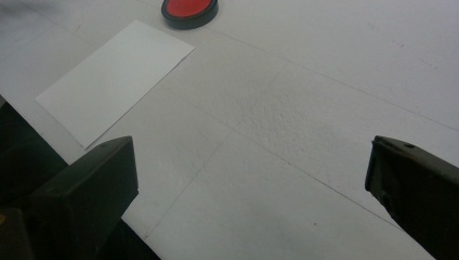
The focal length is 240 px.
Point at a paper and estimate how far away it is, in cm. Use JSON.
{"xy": [97, 91], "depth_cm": 24.5}
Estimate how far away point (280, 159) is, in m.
0.183
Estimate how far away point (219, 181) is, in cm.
18.1
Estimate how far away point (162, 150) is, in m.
0.201
